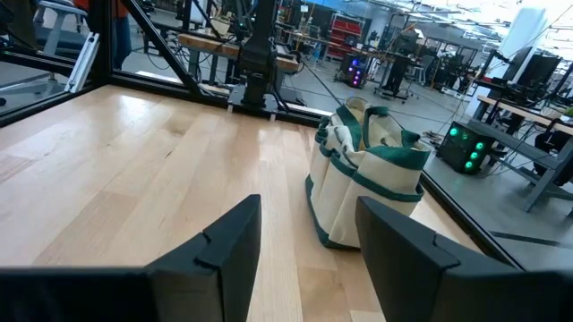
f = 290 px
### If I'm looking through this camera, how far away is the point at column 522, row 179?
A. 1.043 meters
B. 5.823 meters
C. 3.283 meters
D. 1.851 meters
C

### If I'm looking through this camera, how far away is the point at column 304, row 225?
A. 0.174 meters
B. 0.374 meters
B

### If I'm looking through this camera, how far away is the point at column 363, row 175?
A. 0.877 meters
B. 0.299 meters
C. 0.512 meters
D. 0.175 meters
B

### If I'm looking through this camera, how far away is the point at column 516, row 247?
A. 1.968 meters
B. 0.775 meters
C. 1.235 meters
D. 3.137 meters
A

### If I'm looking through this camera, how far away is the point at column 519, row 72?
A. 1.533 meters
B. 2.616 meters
B

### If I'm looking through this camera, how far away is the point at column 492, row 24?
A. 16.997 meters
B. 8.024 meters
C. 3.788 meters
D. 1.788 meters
C

